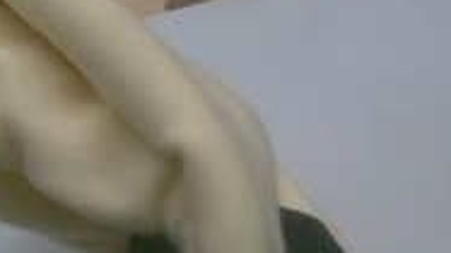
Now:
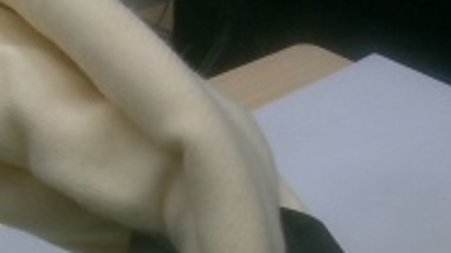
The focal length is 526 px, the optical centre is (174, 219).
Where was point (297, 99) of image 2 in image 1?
out of view
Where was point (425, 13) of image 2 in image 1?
out of view
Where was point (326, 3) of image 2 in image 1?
out of view
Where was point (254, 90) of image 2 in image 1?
out of view
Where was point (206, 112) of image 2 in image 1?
moved
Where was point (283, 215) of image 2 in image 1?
on the gripper
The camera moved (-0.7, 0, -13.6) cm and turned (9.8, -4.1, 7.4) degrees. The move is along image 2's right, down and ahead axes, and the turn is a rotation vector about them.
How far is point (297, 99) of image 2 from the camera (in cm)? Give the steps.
In image 1: out of view, so can't triangulate
Estimated depth ~ 54.5 cm
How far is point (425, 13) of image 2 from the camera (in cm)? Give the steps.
In image 1: out of view, so can't triangulate
Estimated depth ~ 95.3 cm
